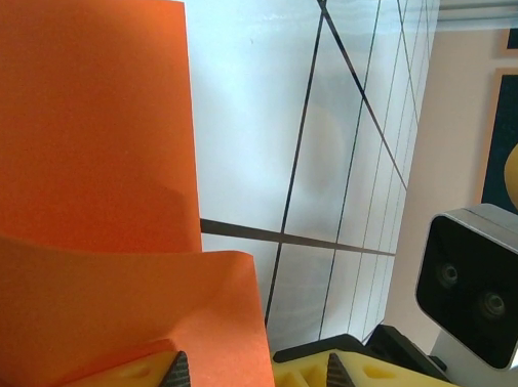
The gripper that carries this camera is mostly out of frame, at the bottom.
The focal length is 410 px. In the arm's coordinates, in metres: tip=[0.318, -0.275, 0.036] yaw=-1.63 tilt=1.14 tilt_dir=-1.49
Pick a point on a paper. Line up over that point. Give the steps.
Paper: at (60, 179)
Going straight down, the gripper lands at: (215, 356)
Error right in the image ≈ -0.022 m
Error up in the image ≈ 0.047 m
Image right, in the arm's axes = (cos(yaw), sin(yaw)) = (cos(-1.63), sin(-1.63)) = (-0.059, -0.998)
Image up, in the arm's axes = (-sin(yaw), cos(yaw)) = (0.998, -0.059)
Move = error right × image right + error up × image up = -0.022 × (-0.059, -0.998) + 0.047 × (0.998, -0.059) = (0.048, 0.019) m
New position = tip + move = (0.318, -0.275) + (0.048, 0.019) = (0.366, -0.256) m
Distance to move = √(0.048² + 0.019²) = 0.052 m
Lined up already (within 0.02 m)? 0.052 ≥ 0.02, so no
